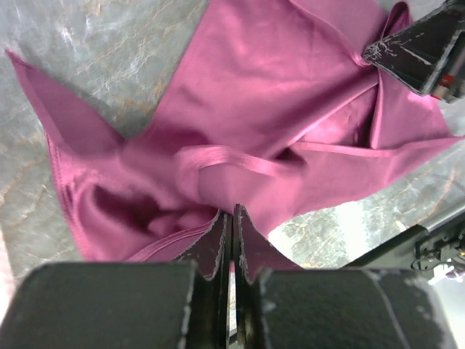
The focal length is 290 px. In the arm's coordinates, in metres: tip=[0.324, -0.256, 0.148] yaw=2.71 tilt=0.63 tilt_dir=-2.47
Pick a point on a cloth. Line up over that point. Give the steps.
Cloth: at (275, 121)
Where the gripper would land: (192, 156)
Error right in the picture ≈ 0.086 m
Error up in the picture ≈ 0.025 m
Picture right, in the arm's axes = (cos(yaw), sin(yaw)) = (cos(2.71), sin(2.71)) = (-0.908, 0.418)
Picture up, in the arm's axes = (-sin(yaw), cos(yaw)) = (-0.418, -0.908)
Move = error right × picture right + error up × picture up = 0.086 × (-0.908, 0.418) + 0.025 × (-0.418, -0.908) = (-0.089, 0.013) m
Goal = tip + move = (0.324, -0.256) + (-0.089, 0.013) = (0.235, -0.243) m
Distance to move = √((-0.089)² + 0.013²) = 0.090 m
Lined up before the move (within 0.02 m)? 0.090 ≥ 0.02, so no
